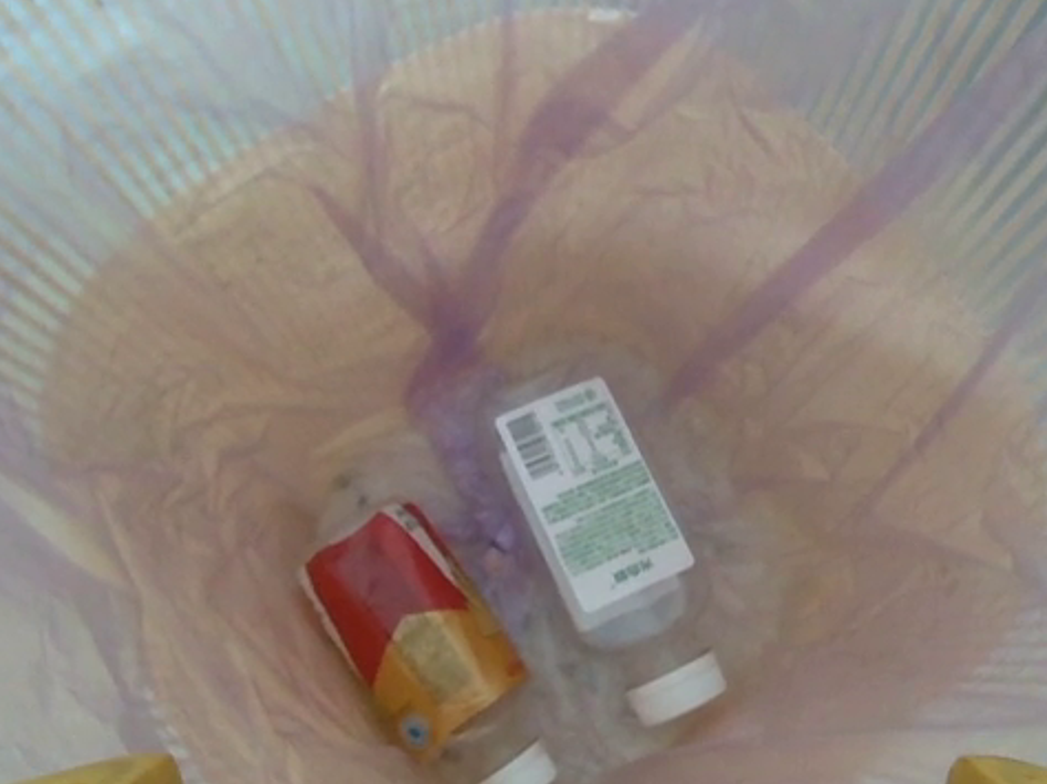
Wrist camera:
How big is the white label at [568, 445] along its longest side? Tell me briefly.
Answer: Roughly 0.094m.
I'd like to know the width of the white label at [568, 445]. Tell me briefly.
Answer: Close to 0.055m.
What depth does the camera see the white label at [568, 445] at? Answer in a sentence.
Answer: The camera is 0.382m from the white label at [568, 445].
